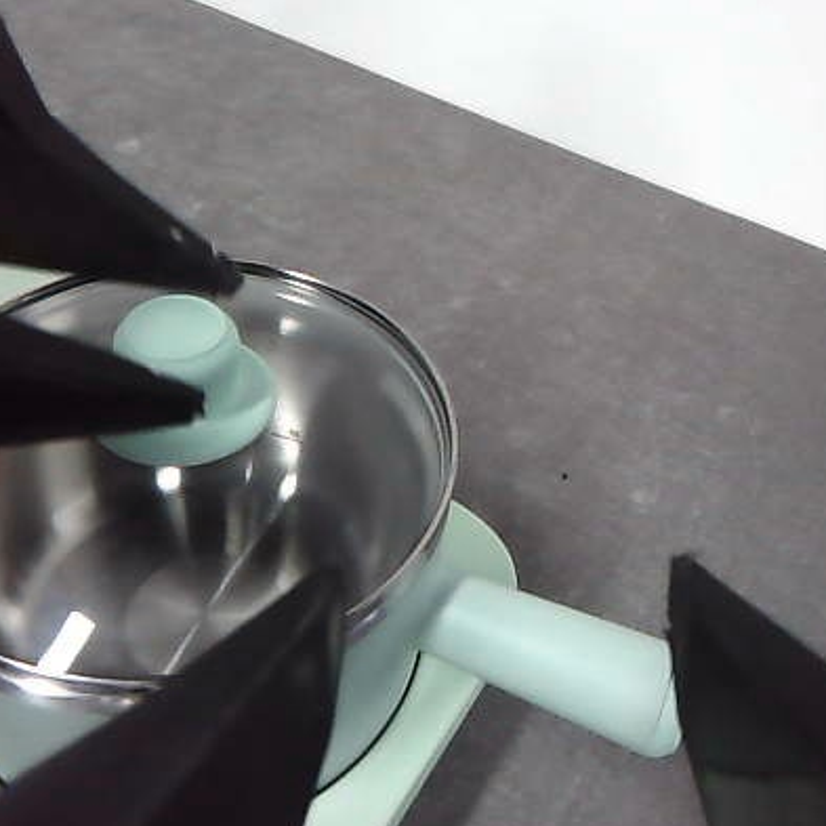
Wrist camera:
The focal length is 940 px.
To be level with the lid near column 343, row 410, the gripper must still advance 186 mm.
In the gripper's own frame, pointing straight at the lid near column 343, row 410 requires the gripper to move down.
